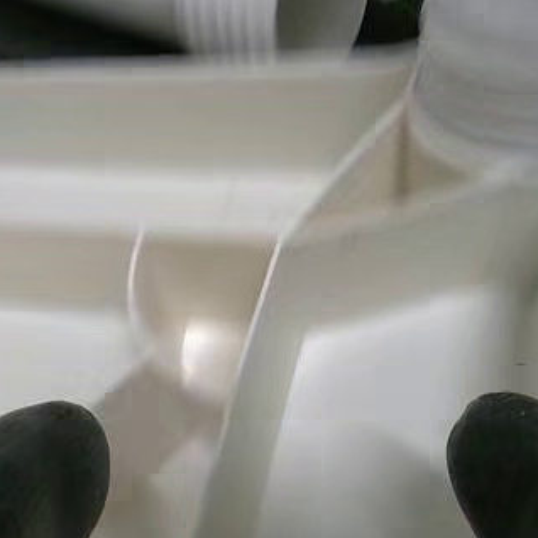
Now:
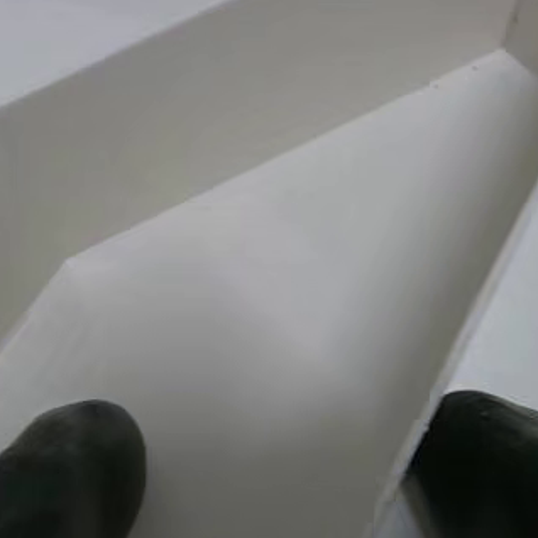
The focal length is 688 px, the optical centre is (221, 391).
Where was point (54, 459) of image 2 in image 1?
on the gripper
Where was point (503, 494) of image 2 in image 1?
on the gripper
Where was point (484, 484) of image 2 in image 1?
on the gripper
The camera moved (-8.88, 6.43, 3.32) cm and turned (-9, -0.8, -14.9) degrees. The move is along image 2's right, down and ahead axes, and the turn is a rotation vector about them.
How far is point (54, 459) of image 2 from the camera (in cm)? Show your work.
Match in image 1: it moves with the camera, so can't triangulate
Estimated depth: about 7.6 cm
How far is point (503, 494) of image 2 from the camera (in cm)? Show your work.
Match in image 1: it moves with the camera, so can't triangulate
Estimated depth: about 7.6 cm
